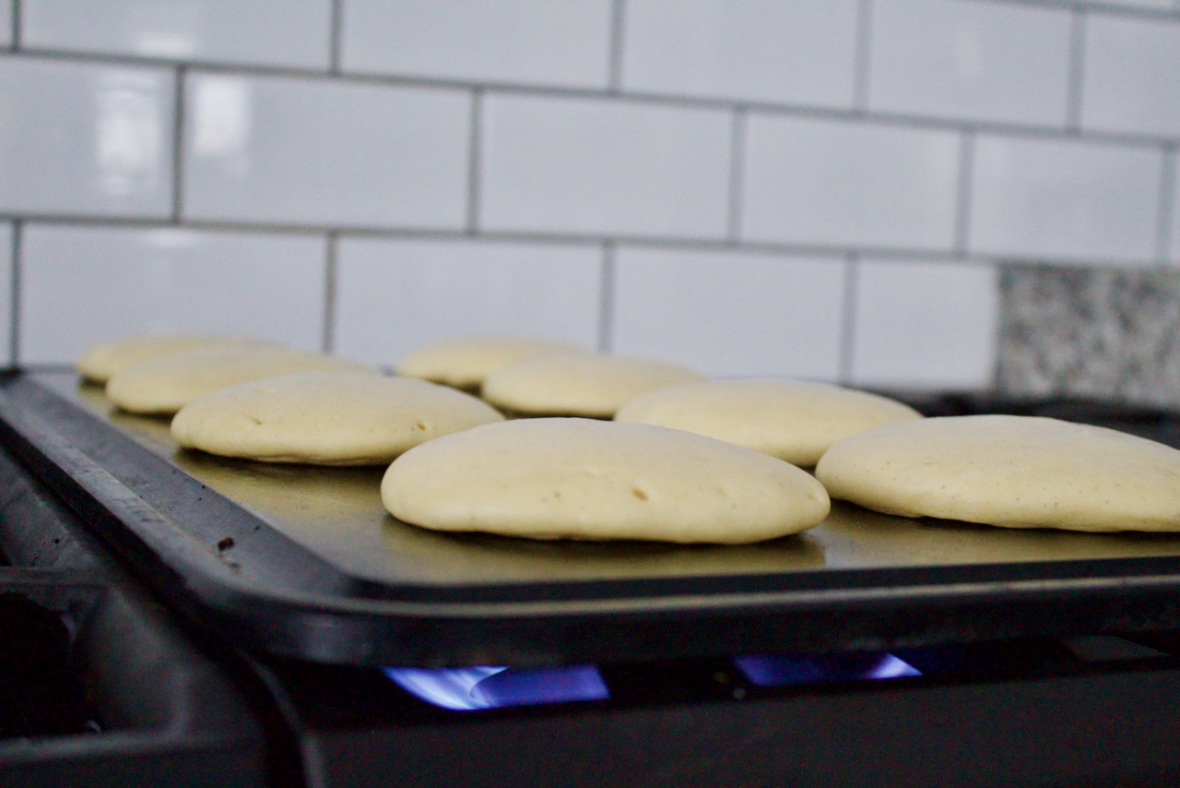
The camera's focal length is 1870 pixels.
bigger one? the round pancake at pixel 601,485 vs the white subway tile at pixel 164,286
white subway tile
